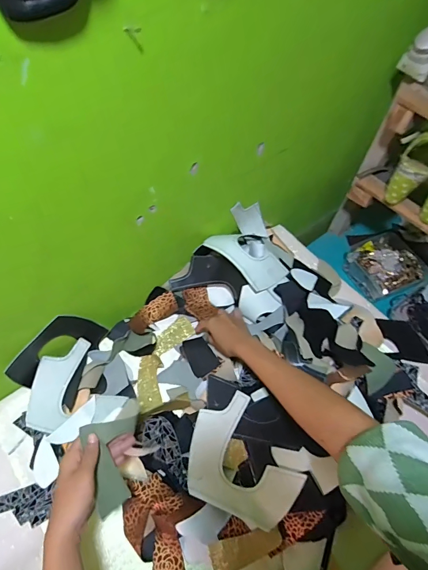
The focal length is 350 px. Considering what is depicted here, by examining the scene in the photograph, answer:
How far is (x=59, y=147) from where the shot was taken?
39.1 centimetres

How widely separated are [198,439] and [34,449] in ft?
0.987

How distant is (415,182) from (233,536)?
0.734 metres

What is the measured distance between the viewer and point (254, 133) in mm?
627

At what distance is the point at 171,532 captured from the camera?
517 mm

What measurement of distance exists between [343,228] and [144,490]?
34.50 inches

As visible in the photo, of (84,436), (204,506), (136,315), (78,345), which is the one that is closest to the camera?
(84,436)

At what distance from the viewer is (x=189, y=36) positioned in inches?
15.94

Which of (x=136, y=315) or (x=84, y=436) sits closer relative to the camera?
(x=84, y=436)

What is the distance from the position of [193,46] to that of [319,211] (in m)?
0.709

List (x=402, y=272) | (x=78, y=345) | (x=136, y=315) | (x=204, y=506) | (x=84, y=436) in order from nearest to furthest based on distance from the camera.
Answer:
(x=84, y=436)
(x=204, y=506)
(x=78, y=345)
(x=136, y=315)
(x=402, y=272)

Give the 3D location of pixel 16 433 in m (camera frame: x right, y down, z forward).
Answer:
(-0.365, 0.275, 0.597)

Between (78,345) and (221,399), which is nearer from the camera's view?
(221,399)

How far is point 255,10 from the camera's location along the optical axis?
447 millimetres

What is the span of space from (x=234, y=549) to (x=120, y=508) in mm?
193

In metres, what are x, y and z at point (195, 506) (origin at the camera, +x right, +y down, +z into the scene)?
(-0.031, 0.354, 0.533)

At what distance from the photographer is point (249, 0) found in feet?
1.413

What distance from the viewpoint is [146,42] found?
37.5 cm

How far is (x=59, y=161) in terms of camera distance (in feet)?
1.330

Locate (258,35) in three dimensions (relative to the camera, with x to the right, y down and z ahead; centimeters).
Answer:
(5.2, -31.0, 47.8)

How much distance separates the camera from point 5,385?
589mm

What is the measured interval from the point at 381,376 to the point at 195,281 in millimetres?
390
